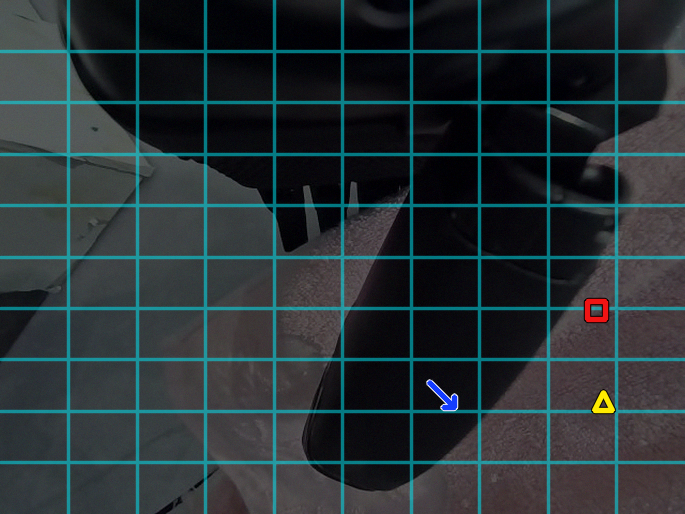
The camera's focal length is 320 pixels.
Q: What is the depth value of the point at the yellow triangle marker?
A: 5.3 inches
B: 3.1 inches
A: A
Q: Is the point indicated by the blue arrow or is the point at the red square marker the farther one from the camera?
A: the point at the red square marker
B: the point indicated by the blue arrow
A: A
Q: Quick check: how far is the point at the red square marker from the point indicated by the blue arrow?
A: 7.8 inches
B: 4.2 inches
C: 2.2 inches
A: B
